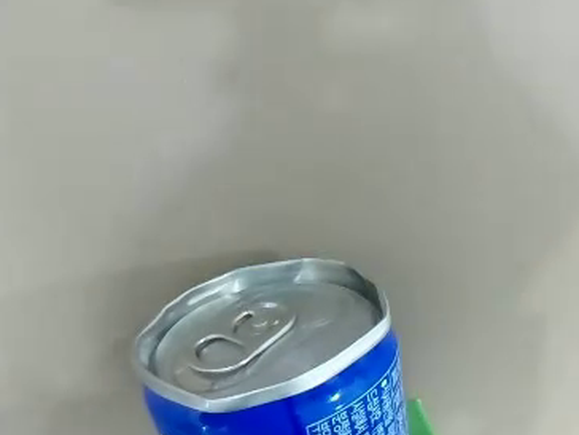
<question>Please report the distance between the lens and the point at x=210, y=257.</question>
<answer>roughly 14.0 centimeters</answer>
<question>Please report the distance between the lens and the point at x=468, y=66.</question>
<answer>roughly 13.2 centimeters</answer>
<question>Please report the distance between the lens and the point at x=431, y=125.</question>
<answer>roughly 13.5 centimeters</answer>
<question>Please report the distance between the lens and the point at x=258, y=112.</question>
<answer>roughly 13.1 centimeters</answer>
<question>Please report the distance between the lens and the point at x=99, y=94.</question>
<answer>roughly 12.5 centimeters</answer>
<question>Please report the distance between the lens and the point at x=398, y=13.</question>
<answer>roughly 12.6 centimeters</answer>
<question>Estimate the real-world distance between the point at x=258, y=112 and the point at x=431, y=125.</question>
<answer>roughly 4.1 centimeters</answer>
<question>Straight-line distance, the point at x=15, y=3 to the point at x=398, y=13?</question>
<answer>roughly 8.8 centimeters</answer>
